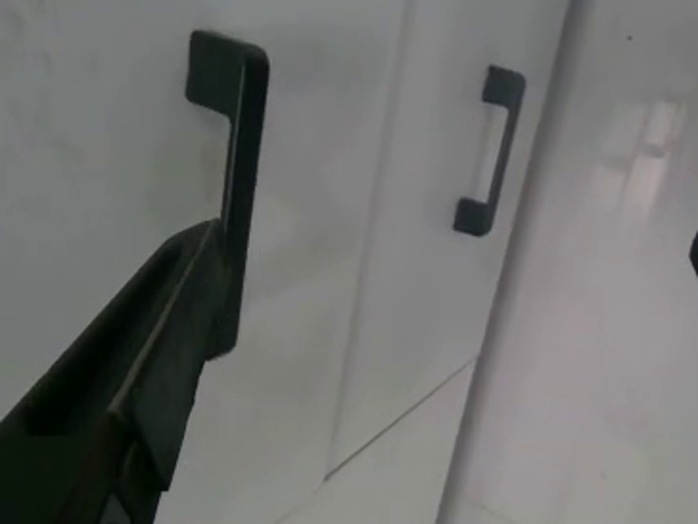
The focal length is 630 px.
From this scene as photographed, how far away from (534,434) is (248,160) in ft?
1.627

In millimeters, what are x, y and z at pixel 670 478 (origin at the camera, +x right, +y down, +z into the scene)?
(290, 197, 533)

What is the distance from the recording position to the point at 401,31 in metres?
0.279

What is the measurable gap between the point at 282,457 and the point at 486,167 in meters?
0.211

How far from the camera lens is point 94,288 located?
200 millimetres

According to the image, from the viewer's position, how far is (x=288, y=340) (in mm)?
289

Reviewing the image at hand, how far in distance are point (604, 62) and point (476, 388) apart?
333 mm

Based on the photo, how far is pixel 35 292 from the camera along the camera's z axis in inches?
7.26

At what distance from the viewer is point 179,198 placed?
213 mm

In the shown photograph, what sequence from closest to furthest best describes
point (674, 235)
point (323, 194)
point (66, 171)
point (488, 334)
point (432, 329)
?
point (66, 171) → point (323, 194) → point (432, 329) → point (674, 235) → point (488, 334)

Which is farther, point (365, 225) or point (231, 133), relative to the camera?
point (365, 225)

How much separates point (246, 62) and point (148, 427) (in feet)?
0.431

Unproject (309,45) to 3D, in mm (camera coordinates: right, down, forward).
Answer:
(-15, -81, 236)

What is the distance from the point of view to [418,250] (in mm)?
360

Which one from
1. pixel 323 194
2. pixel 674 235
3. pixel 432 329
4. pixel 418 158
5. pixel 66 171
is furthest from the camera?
pixel 674 235

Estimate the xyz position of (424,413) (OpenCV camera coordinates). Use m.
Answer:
(0.055, 0.111, 0.451)

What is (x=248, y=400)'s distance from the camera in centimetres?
27.9

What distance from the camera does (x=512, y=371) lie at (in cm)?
60.3

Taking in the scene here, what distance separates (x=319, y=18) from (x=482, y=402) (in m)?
0.479

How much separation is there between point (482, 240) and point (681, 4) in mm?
259

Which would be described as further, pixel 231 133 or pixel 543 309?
pixel 543 309

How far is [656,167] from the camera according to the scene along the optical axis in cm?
49.9
